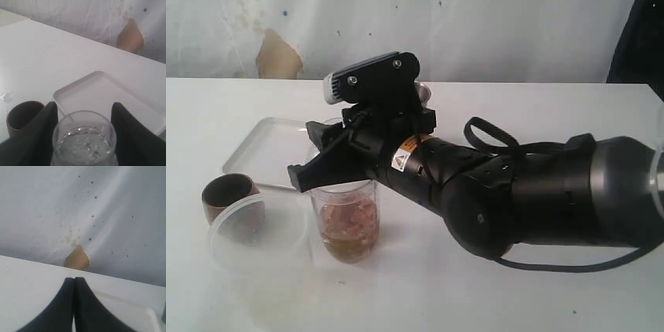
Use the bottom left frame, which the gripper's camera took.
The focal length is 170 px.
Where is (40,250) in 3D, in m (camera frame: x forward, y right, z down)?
(0.822, -0.209, 0.008)

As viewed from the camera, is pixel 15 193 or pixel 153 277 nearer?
pixel 15 193

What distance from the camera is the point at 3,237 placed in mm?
805

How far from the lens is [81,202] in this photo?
75.9 centimetres

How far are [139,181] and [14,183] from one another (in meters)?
0.543

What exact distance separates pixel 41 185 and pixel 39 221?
0.159 meters

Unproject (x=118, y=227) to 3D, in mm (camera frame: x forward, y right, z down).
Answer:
(794, 161, -100)

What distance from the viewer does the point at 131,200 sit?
76.0 centimetres

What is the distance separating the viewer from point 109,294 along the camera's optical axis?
62.4cm

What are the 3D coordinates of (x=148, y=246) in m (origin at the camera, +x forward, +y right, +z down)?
(0.823, 0.305, -0.013)

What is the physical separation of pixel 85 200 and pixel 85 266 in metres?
0.316

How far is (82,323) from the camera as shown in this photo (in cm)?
6.8

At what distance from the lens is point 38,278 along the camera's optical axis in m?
0.620

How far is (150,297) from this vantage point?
2.174 feet

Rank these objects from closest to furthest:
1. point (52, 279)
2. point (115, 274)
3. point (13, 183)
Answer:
point (52, 279)
point (13, 183)
point (115, 274)

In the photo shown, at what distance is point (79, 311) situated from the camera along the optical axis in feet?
0.280

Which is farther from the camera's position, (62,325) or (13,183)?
(13,183)

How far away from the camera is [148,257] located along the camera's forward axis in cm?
83.8

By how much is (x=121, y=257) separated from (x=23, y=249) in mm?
477

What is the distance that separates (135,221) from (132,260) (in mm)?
186

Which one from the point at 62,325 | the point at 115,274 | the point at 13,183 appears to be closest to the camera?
the point at 62,325

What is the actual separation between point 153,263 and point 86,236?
13.68 inches
